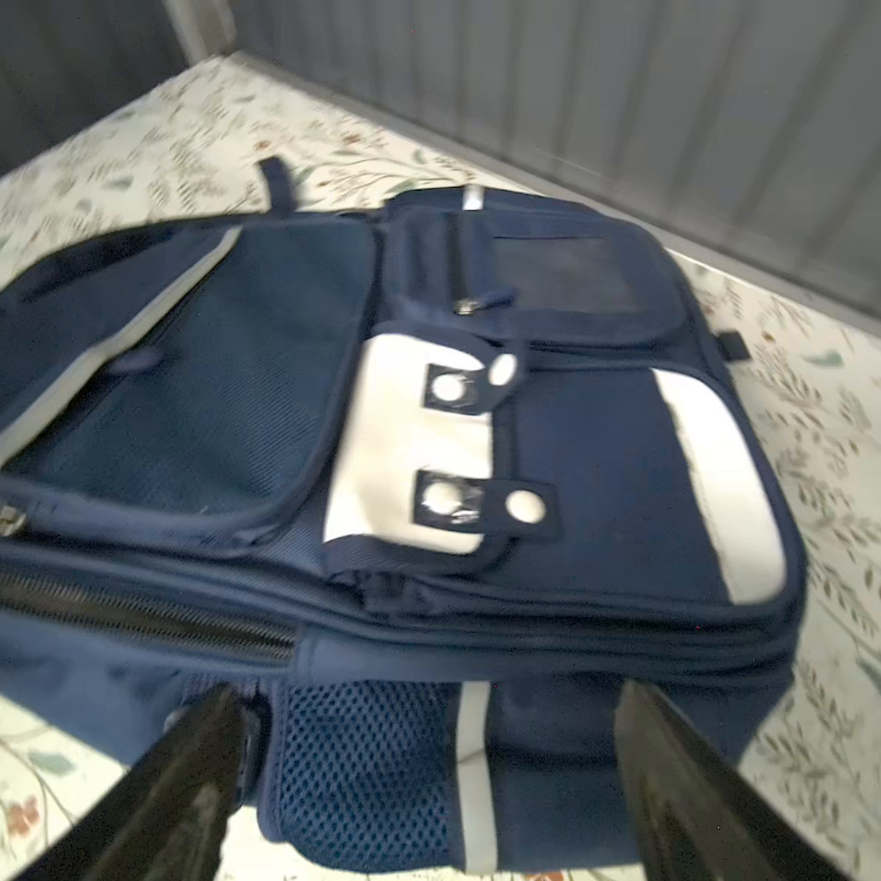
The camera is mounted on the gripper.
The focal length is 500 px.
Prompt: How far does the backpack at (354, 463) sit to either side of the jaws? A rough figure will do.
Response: 0.04 m left, roughly.

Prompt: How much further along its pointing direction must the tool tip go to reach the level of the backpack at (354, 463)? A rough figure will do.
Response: 0.12 m in the pointing direction.

